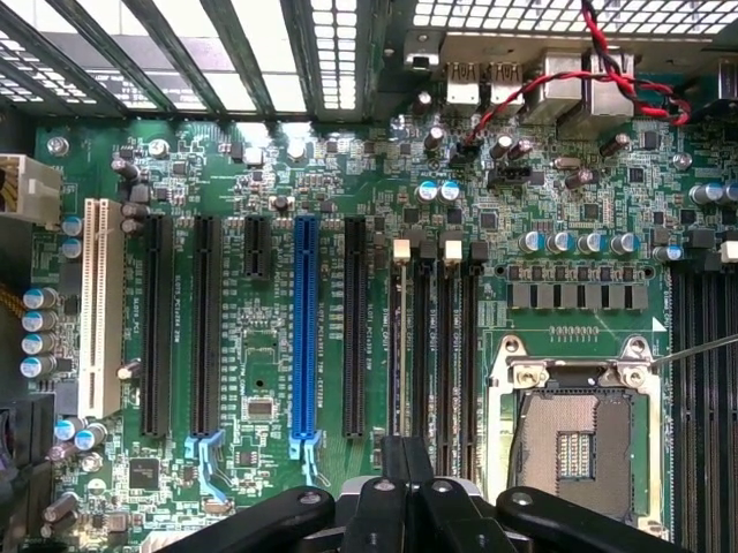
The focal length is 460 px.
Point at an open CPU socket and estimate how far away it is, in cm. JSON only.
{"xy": [572, 432], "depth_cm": 19.4}
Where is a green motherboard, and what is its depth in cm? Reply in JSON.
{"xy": [266, 380], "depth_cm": 19.2}
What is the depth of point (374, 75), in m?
0.158
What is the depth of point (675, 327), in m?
0.198
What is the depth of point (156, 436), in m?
0.180
